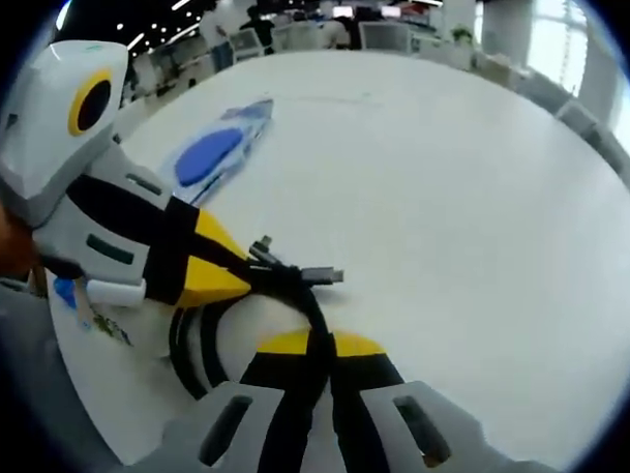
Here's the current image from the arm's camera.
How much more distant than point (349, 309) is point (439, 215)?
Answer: approximately 3 cm
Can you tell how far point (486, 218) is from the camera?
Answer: approximately 15 cm
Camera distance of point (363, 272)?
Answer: approximately 14 cm
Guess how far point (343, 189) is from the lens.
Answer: approximately 19 cm
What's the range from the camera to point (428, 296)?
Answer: approximately 12 cm
